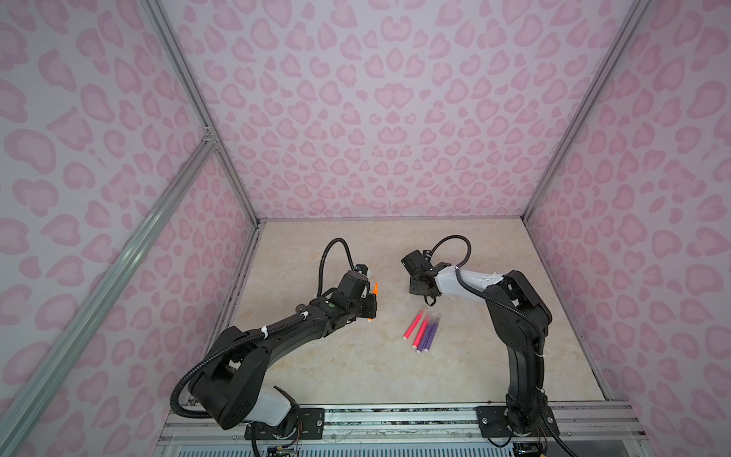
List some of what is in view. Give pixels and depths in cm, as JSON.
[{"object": "aluminium base rail", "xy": [485, 423], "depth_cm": 74.6}]
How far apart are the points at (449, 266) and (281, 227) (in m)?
0.78
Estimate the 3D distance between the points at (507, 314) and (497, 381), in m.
0.41
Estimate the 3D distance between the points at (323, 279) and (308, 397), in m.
0.37
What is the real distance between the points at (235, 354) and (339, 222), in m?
0.80
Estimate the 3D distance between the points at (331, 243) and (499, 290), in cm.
38.8
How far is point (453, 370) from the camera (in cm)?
84.2
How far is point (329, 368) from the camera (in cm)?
84.8
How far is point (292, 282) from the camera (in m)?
1.04
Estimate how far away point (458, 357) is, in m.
0.86
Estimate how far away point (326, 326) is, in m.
0.61
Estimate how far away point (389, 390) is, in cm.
80.7
